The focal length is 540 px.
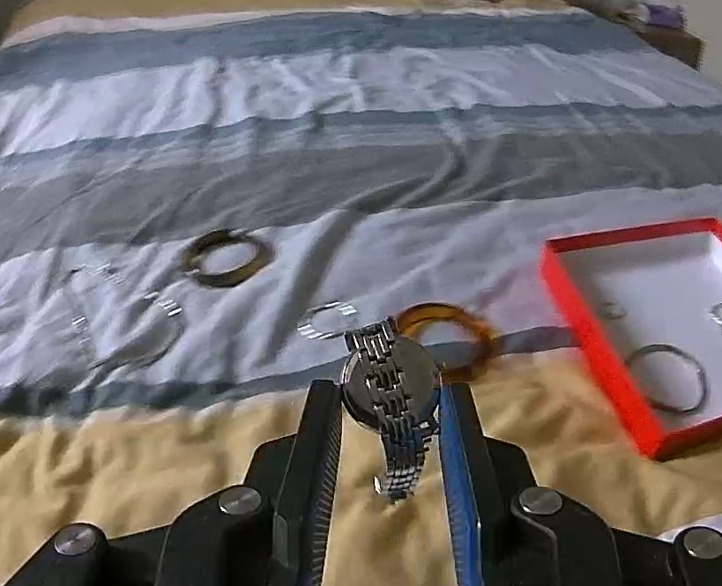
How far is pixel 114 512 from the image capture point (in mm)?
293

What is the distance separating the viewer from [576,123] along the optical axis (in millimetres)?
707

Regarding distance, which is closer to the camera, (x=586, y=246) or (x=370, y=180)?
(x=586, y=246)

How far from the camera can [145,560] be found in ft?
0.24

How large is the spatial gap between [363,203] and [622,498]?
36.8 cm

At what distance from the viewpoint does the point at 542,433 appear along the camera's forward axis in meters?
0.33

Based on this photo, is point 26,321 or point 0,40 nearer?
point 26,321

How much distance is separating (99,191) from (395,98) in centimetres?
44.8

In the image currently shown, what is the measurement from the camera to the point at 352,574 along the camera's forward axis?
264 millimetres

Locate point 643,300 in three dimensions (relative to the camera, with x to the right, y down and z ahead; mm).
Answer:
(249, 10, 435)

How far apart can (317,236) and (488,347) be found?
0.19 metres

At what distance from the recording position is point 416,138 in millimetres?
664

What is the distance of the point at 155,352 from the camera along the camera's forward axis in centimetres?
39.6

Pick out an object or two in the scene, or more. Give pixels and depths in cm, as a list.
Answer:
- silver watch [384,378]: 12.5 cm

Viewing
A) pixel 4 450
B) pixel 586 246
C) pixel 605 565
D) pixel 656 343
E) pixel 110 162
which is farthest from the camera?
pixel 110 162

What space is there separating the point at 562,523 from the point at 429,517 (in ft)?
0.77

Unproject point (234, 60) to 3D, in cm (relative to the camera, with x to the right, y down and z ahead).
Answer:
(-24.7, -43.9, 95.0)

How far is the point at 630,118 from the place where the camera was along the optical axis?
0.73 metres
